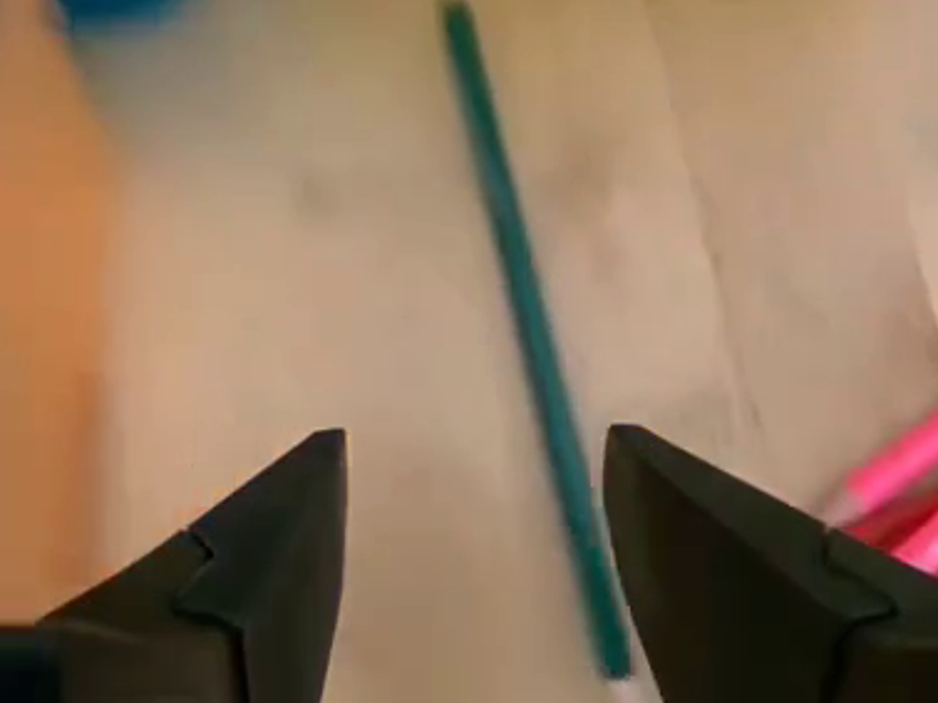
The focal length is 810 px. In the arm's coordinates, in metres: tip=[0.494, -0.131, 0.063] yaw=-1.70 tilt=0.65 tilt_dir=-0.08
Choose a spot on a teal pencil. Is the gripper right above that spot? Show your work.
Teal pencil: at (537, 344)
Spot straight below the gripper: (455, 498)
Gap right in the picture ≈ 0.019 m
Gap up in the picture ≈ 0.035 m
Picture right, in the arm's axes = (cos(yaw), sin(yaw)) = (cos(-1.70), sin(-1.70)) = (-0.129, -0.992)
Picture up, in the arm's axes = (-sin(yaw), cos(yaw)) = (0.992, -0.129)
Move = gap right × picture right + gap up × picture up = 0.019 × (-0.129, -0.992) + 0.035 × (0.992, -0.129) = (0.032, -0.023) m
Target = tip + move = (0.494, -0.131) + (0.032, -0.023) = (0.526, -0.154) m
Length of the move = √(0.032² + (-0.023)²) = 0.039 m
Lined up (within 0.02 m)? 0.039 ≥ 0.02, so no
